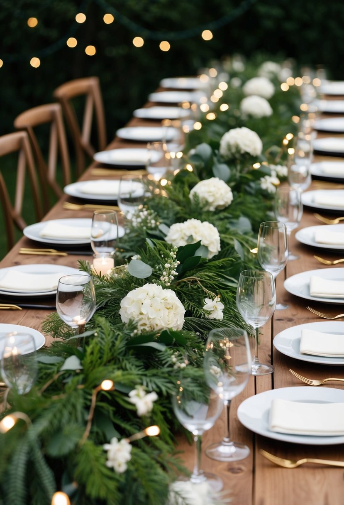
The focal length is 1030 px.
<question>Before the grasp: does the white hydrangea flower at [152, 308] fit within a 7cm grip aperture?</question>
<answer>no</answer>
<question>Before the grasp: does the wine glass at [227, 381] fit within a 4cm grip aperture?</question>
<answer>no</answer>
<question>Need to know how long the wine glass at [227, 381] is before moving on. Use a full sentence.</question>
<answer>Taking its longest dimension, the wine glass at [227, 381] measures about 23cm.</answer>
<question>Can you see whether the dinner plate at [68, 222] or the chair backrest at [53, 146] is farther from the camera? Use a full sentence.</question>
<answer>Of the dinner plate at [68, 222] and the chair backrest at [53, 146], the more remote from the camera is the chair backrest.</answer>
<question>At what distance from the camera does the wine glass at [227, 381] appear? Use a full sentence.</question>
<answer>Seen from the camera, the wine glass at [227, 381] lies at a depth of 182cm.</answer>
